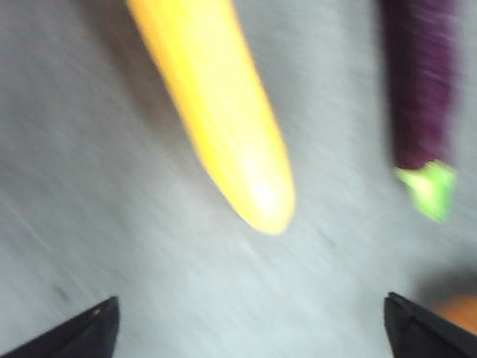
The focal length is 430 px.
If we moved the purple eggplant instead of the camera, which way sideways would it need to go to be horizontally centred in the photo?
left
gripper left or right of the yellow vegetable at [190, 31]?
right
Would the gripper fingertips overshoot the yellow vegetable given a forward move of 8.2 inches?
Yes.
Will the fingertips stop short of the purple eggplant if the gripper is pushed forward 10 inches?
No.
